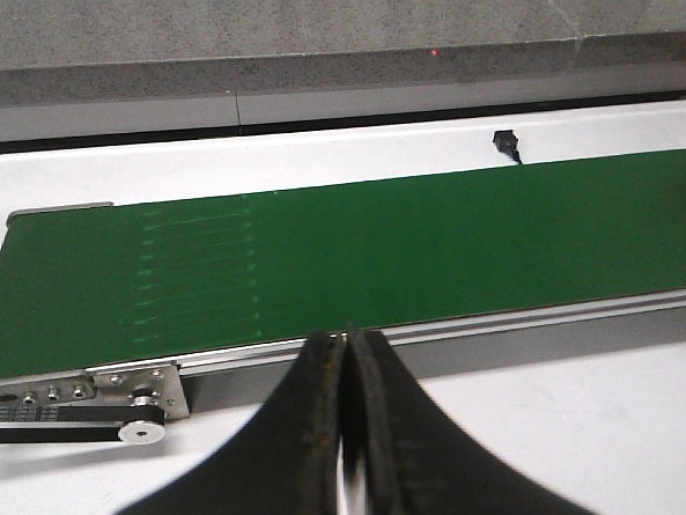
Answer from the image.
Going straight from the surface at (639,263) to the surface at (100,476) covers 40cm.
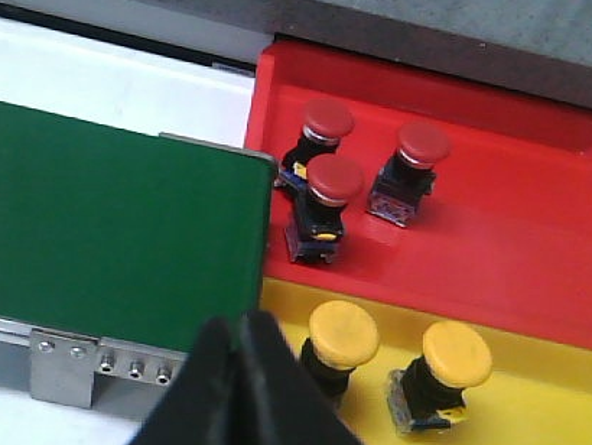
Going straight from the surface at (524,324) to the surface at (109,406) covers 26cm.
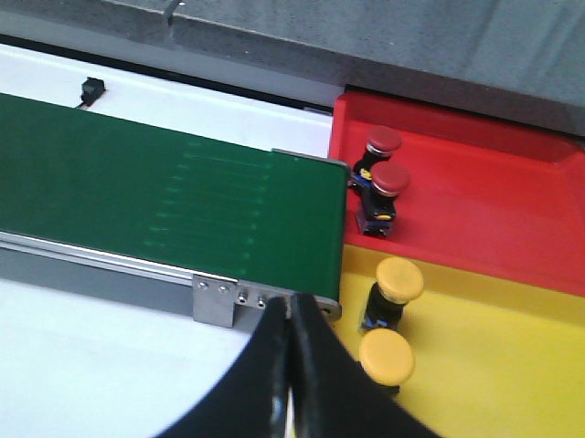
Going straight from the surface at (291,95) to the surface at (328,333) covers 53cm.
